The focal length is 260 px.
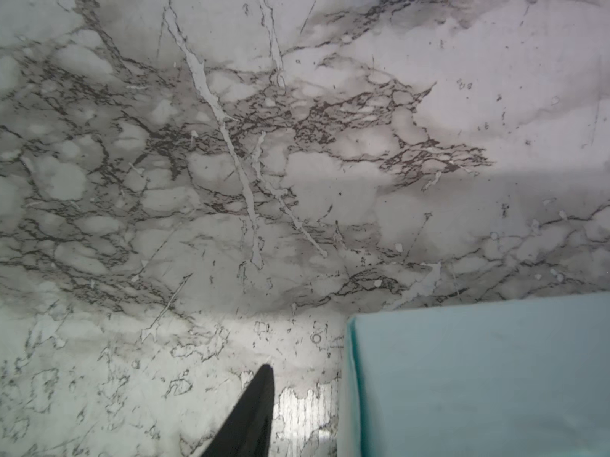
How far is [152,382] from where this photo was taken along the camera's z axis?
0.498 feet

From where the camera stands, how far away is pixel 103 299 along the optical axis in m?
0.155

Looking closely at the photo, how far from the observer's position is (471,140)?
15.4 cm

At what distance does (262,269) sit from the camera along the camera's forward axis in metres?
0.153

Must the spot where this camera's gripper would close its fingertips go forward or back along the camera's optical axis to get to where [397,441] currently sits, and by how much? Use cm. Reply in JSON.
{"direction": "back", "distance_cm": 3.3}

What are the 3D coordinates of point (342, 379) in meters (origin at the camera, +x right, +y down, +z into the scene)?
(0.023, 0.084, 0.149)

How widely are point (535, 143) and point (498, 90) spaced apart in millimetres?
39

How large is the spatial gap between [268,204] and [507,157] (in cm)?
15.0

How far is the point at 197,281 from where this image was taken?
0.154 metres

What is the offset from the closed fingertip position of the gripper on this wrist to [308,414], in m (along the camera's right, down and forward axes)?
(-0.002, 0.049, 0.056)

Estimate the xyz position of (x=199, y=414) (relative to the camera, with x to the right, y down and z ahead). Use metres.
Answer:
(-0.061, 0.101, 0.150)

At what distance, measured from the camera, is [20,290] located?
156 millimetres

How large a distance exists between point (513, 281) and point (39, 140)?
294mm

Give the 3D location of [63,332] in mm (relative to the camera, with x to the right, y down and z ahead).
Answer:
(-139, 56, 155)

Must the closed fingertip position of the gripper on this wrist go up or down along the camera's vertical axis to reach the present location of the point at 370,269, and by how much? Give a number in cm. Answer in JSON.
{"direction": "up", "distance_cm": 3.0}

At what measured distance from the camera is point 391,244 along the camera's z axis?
5.99 inches

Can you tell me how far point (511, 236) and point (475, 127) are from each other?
67 mm

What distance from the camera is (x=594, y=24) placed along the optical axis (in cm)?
15.6

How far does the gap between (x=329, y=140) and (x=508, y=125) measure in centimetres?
11.2

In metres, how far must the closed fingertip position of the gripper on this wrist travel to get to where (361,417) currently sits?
0.059

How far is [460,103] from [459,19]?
0.050 m

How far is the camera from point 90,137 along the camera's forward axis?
160 millimetres
